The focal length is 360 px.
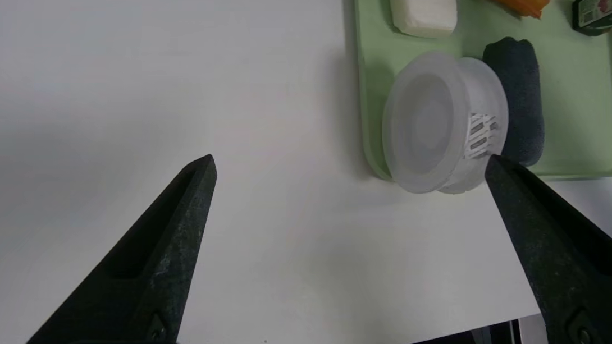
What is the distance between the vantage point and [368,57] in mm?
323

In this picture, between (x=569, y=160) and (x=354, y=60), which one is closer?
(x=354, y=60)

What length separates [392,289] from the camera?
1.039 feet

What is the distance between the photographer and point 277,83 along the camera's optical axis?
29.7cm

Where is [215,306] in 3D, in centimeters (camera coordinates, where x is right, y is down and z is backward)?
(-6.6, 9.9, -26.7)

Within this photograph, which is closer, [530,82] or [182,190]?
[182,190]

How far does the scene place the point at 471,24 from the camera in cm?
36.9

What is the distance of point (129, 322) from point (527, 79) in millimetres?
364

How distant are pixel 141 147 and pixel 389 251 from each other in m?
0.218

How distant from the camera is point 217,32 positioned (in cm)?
28.4

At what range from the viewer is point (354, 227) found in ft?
1.013

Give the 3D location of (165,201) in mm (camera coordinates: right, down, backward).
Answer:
(-37, 8, -96)

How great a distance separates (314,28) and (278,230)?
17.4 cm

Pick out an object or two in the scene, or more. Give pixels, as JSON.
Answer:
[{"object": "clear container", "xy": [439, 124]}]

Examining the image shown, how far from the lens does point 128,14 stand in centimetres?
26.4

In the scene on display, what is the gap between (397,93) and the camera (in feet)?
0.976

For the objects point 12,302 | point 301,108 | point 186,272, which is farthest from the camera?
point 301,108

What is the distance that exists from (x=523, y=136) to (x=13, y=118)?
0.388 meters
